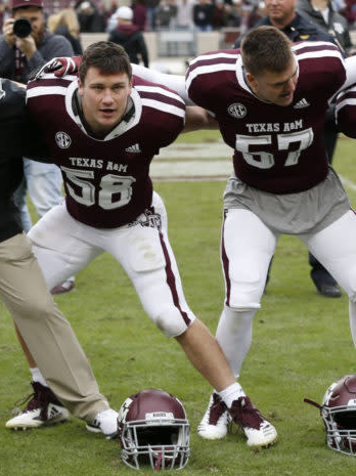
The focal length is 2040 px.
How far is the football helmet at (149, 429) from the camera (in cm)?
746.9
